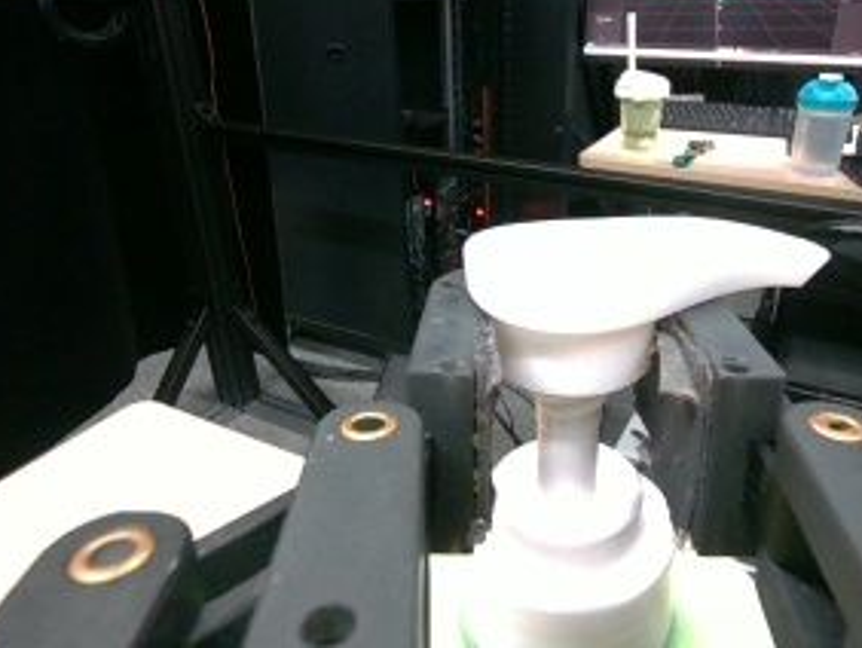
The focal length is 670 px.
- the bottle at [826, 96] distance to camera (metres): 1.03
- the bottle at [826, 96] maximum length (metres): 0.16
